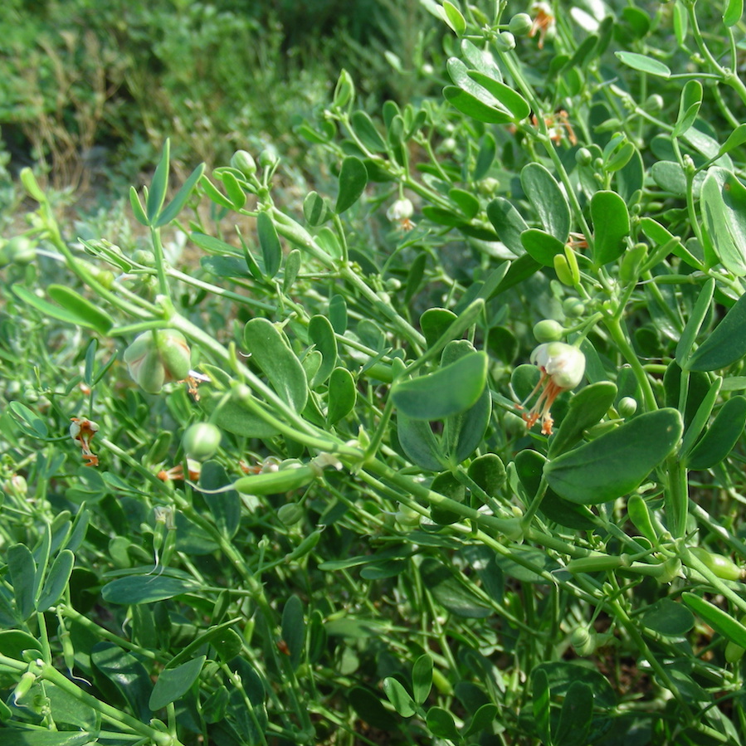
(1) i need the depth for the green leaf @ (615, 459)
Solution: 20.8 cm
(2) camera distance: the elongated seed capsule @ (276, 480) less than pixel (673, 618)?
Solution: Yes
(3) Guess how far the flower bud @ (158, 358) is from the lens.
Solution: 20.7 cm
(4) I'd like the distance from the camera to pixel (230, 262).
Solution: 31.0 cm
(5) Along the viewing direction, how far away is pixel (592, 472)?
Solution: 21.0 cm
